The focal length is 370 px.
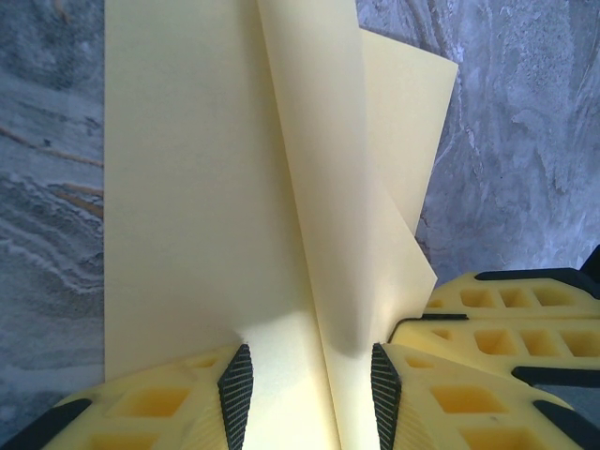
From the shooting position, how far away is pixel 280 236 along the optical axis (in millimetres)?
90

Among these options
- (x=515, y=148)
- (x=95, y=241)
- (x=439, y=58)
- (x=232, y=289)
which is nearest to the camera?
(x=95, y=241)

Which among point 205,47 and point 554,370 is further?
point 554,370

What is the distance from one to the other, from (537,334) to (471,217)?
0.061 meters

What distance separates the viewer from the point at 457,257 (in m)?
0.160

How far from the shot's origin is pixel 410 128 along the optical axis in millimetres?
109

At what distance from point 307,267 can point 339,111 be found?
41mm

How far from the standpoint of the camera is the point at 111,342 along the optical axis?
0.229ft

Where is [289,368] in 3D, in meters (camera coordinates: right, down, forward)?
(-0.004, 0.042, 0.107)

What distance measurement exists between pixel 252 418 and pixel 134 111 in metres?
0.085

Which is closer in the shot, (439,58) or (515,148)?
(439,58)

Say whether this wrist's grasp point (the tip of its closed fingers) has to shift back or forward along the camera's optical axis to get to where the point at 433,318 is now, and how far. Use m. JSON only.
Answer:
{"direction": "forward", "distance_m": 0.027}

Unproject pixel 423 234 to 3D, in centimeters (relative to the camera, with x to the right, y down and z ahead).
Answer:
(4.3, 0.3, 13.5)

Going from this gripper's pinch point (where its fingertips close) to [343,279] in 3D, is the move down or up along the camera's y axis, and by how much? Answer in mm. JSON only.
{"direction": "up", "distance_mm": 21}

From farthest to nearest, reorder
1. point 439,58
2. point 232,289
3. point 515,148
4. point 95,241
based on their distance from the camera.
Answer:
point 515,148 > point 439,58 > point 232,289 > point 95,241

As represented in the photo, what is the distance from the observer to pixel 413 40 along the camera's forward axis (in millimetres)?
101

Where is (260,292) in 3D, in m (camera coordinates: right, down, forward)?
(-0.011, 0.017, 0.091)

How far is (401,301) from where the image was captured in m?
0.117

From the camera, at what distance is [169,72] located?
0.063 m

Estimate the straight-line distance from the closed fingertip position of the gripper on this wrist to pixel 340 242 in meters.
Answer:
0.032

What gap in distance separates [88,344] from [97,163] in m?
0.033

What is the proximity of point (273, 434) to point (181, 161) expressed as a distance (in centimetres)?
8.8

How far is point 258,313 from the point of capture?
0.303 feet

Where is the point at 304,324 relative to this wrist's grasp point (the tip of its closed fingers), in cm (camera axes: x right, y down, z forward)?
(-0.1, -0.7, 1.2)

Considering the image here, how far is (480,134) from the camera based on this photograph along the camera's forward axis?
0.141 metres

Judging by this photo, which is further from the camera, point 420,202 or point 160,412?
point 420,202
